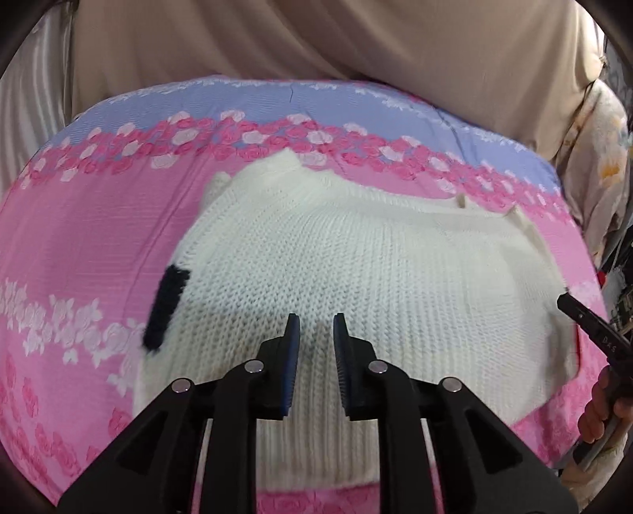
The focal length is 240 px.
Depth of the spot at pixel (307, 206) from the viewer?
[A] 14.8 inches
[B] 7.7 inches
[B]
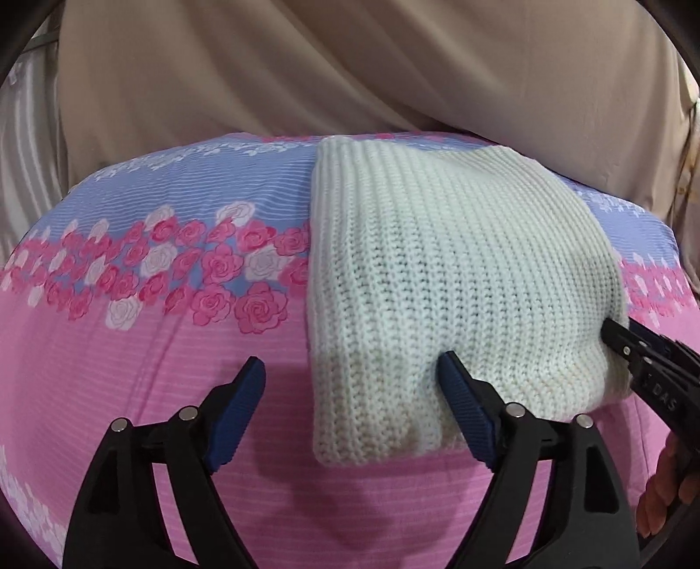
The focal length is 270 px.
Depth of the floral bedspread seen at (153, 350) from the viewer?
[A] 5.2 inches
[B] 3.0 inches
[A]
